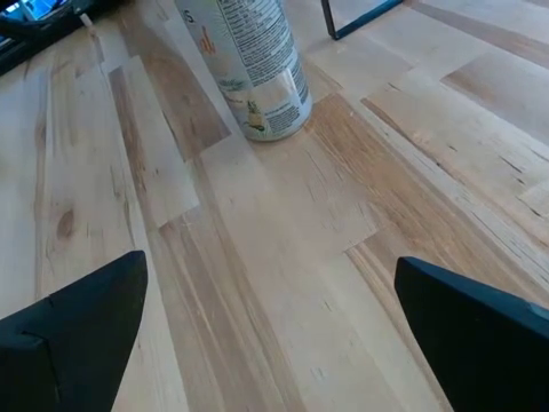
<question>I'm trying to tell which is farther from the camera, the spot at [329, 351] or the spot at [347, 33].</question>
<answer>spot at [347, 33]</answer>
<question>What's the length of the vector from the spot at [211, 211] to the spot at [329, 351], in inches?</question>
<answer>4.7</answer>
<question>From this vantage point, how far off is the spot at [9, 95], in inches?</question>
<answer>19.9</answer>
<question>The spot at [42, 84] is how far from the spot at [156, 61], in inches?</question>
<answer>8.0</answer>
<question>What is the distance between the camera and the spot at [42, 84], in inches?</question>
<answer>19.3</answer>
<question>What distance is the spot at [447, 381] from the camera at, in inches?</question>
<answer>3.6</answer>
